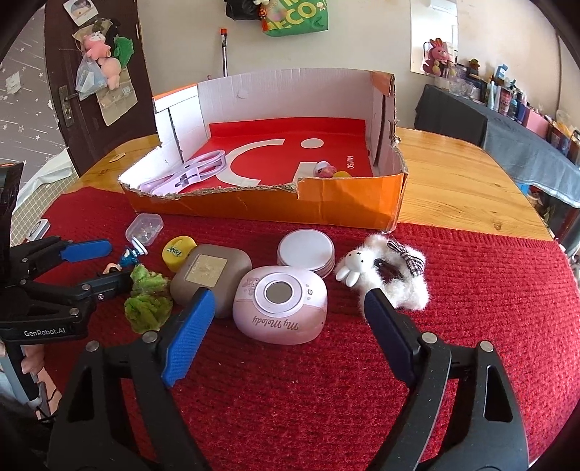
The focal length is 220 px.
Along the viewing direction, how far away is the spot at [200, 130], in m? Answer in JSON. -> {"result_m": 0.328}
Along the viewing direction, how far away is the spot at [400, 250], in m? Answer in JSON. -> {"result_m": 0.136}
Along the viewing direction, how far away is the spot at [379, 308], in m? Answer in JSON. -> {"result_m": 0.089}
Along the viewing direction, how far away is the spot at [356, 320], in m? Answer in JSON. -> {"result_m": 0.121}
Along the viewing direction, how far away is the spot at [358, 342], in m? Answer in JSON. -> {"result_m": 0.111}
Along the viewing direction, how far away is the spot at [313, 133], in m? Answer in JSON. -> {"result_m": 0.318}
